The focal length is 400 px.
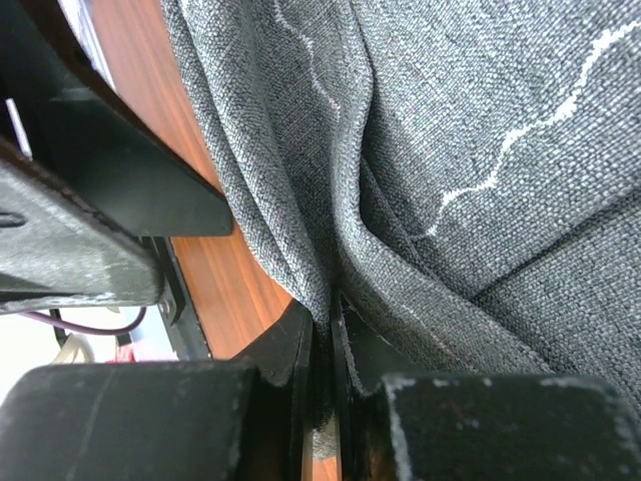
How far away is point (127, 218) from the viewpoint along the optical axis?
15.0cm

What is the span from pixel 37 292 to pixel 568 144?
12.8cm

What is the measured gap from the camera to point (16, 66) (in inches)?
5.20

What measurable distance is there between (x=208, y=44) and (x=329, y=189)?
0.177ft

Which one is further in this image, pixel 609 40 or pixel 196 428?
pixel 609 40

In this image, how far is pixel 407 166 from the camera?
10.4cm

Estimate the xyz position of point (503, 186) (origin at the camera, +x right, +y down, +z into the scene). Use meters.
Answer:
(0.038, -0.013, 0.085)

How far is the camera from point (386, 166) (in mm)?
108

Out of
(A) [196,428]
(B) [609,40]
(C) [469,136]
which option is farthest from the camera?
(C) [469,136]

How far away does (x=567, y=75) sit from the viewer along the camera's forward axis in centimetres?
7.0

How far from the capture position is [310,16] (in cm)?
11.4

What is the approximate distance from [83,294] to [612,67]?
0.408ft

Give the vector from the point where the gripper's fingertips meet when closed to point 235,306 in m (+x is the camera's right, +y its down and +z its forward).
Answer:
(-0.061, 0.022, 0.116)

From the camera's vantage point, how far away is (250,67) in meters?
0.115

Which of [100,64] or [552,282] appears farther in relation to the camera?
[100,64]

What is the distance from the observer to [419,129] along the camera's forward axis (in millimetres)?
99

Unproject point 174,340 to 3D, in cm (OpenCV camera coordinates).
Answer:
(-16.9, 10.3, 43.2)

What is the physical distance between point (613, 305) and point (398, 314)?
51 mm

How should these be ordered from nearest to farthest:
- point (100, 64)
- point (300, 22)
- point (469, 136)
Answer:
point (469, 136)
point (300, 22)
point (100, 64)

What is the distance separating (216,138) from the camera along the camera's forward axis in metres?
0.122

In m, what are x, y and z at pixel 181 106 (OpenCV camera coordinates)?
(-0.099, -0.094, 0.263)

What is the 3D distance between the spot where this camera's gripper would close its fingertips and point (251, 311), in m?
0.106

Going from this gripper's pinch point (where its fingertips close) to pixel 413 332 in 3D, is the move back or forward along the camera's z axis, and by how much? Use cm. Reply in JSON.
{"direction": "back", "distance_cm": 4.0}

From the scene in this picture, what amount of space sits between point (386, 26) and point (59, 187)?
8.9cm

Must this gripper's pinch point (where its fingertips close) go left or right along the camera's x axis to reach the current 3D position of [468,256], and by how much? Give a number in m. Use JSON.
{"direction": "right", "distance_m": 0.035}

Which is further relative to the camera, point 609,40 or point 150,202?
point 150,202

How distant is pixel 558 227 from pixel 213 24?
102 mm
